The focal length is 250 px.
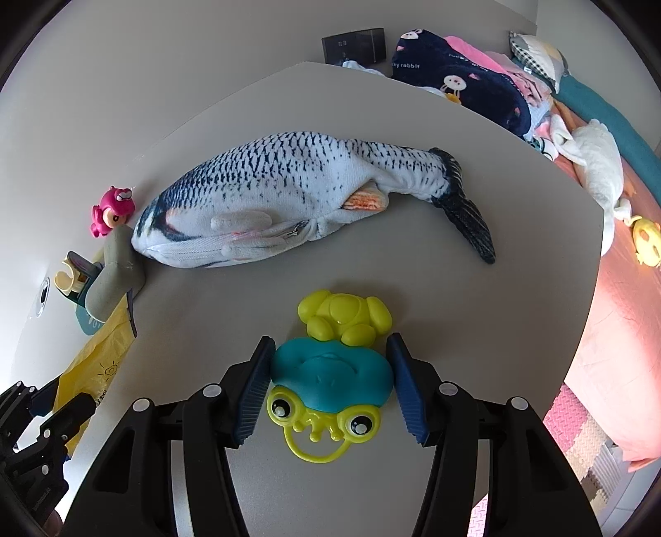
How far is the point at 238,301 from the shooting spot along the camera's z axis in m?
0.148

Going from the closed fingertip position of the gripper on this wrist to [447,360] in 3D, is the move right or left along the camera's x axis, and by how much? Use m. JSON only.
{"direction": "right", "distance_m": 0.061}

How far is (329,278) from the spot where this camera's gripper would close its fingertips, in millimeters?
40

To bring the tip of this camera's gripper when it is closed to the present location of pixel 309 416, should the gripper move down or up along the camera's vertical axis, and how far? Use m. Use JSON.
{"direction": "down", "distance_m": 0.021}

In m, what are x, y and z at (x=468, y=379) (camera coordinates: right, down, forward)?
(0.074, 0.054, 0.113)

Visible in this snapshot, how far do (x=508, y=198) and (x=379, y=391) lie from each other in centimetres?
17.3

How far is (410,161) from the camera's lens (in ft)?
0.435

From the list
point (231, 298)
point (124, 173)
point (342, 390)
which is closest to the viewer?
point (342, 390)

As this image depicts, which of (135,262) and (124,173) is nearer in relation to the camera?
(135,262)

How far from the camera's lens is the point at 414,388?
0.258 ft

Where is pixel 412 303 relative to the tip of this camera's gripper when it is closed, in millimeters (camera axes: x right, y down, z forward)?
(44, -23, 6)

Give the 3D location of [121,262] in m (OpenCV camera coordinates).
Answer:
(-0.151, -0.011, 0.138)

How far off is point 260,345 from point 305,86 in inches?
12.83

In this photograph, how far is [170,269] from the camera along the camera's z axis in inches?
6.49

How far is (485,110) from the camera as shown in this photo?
29.6 cm

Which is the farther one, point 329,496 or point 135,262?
point 135,262

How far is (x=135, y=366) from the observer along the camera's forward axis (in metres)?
0.136

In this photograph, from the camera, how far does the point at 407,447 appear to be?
0.340 feet

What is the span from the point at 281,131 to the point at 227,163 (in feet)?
0.398

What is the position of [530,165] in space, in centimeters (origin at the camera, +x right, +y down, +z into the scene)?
(19.3, -10.9, 17.0)

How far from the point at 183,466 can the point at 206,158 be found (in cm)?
27.1

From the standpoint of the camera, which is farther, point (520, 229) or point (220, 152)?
point (220, 152)

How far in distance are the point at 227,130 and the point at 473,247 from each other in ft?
0.895

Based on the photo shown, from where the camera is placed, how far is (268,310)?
143mm

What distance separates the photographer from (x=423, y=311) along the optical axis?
0.132m

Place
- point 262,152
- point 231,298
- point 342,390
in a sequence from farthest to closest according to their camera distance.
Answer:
point 231,298
point 262,152
point 342,390

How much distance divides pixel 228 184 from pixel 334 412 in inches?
4.84
